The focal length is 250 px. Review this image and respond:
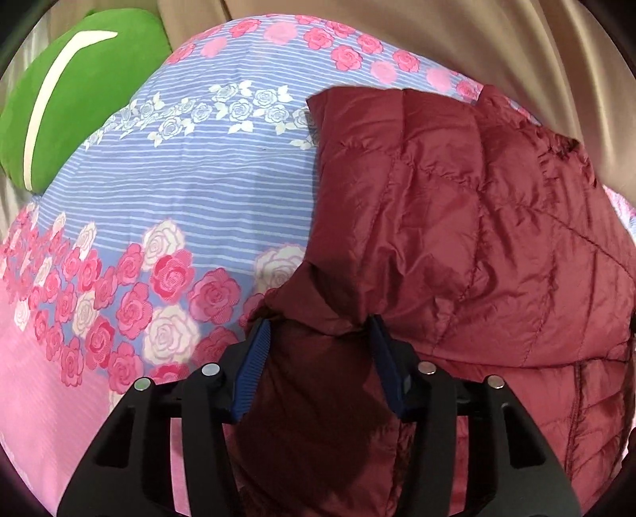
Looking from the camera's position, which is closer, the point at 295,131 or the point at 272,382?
the point at 272,382

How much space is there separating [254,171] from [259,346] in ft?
0.38

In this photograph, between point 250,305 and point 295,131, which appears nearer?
point 250,305

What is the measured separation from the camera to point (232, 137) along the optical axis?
6.75 inches

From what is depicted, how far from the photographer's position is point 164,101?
17.6cm

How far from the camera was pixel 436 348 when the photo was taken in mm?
112

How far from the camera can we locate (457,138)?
150 millimetres

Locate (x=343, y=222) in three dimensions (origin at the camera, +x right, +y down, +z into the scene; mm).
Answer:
(14, -19, 126)

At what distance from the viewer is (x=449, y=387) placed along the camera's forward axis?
0.06 m

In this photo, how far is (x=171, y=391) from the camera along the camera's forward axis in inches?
2.61

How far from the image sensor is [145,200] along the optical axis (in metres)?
0.15

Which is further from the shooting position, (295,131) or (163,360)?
(295,131)

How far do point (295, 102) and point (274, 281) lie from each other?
163 millimetres

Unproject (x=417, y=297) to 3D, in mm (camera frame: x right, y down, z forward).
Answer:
(52, 20, 117)

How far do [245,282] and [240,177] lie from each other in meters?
0.07

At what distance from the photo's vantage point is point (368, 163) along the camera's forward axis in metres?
0.14

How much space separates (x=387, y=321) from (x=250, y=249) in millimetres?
84

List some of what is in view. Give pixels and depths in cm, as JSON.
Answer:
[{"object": "jacket", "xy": [477, 247], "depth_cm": 12.3}, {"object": "bed", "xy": [207, 191], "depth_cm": 15.0}]
